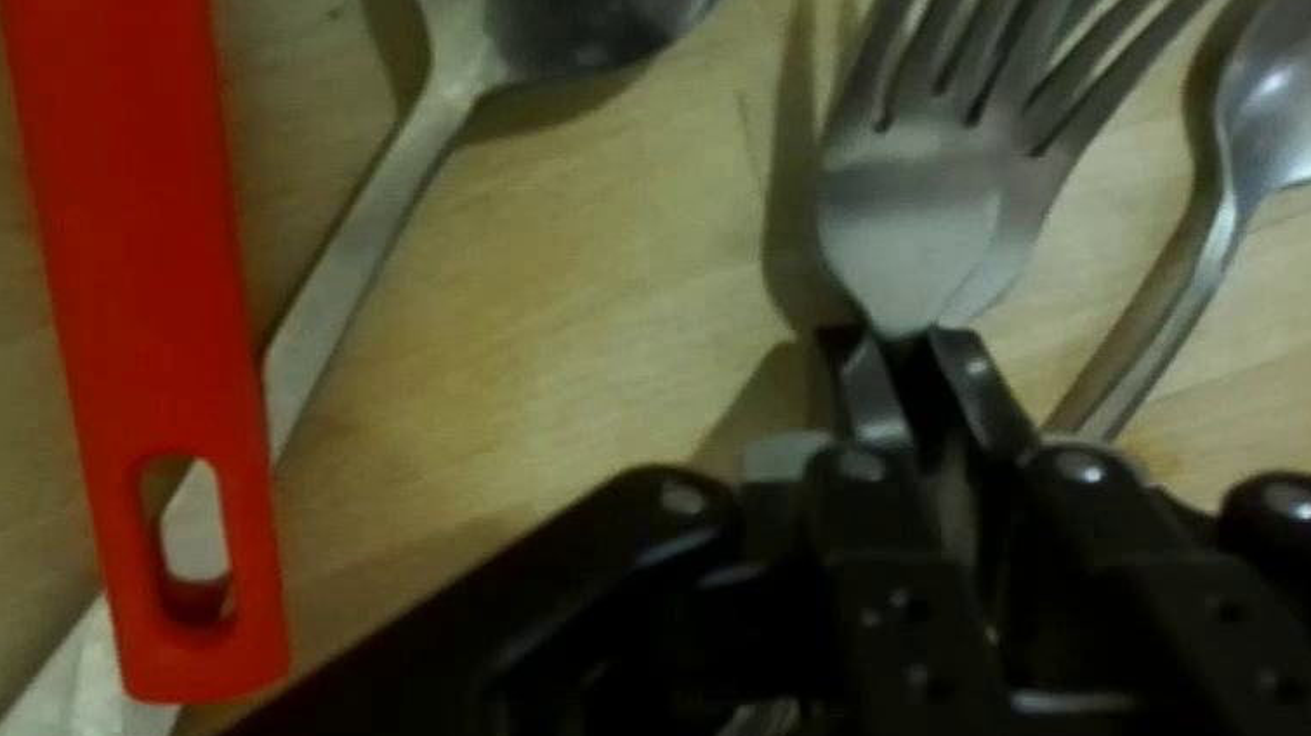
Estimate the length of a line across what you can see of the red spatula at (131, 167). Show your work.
Actual size ≈ 2.0 cm
Endpoints: (30, 184), (229, 151)
Apparent size = √((229 − 30)² + (184 − 151)²) = 202 px
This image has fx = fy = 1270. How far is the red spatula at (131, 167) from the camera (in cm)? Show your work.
Depth = focal length × actual size / apparent size = 1270 × 2.0 / 202 = 12.6 cm
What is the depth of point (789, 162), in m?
0.165
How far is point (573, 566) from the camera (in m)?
0.109
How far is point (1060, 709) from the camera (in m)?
0.097
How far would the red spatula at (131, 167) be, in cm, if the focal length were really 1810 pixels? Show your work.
Depth = focal length × actual size / apparent size = 1810 × 2.0 / 202 = 17.9 cm
